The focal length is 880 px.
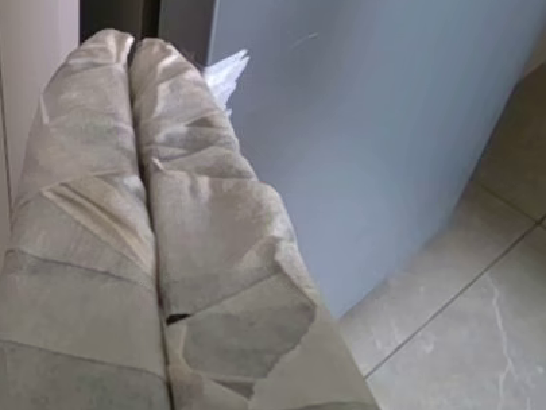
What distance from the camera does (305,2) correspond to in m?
0.615

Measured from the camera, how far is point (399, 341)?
1305 millimetres

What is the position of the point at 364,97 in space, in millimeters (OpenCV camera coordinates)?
(75, -95, 806)

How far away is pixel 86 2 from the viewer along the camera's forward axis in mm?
608

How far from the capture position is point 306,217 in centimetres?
89.6

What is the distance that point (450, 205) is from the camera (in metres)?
1.312

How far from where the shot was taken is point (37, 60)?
0.569 m

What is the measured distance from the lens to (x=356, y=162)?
90.1 cm

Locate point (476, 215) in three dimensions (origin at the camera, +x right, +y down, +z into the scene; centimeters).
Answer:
(29.6, 1.0, 147.4)

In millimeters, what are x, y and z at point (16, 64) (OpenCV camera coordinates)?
(-166, -92, 554)

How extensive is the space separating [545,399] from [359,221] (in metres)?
0.429

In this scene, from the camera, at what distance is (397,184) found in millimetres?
1052

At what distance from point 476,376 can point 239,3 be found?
86.9 centimetres

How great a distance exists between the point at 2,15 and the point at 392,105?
17.83 inches

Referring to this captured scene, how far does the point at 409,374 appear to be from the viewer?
127.9 cm
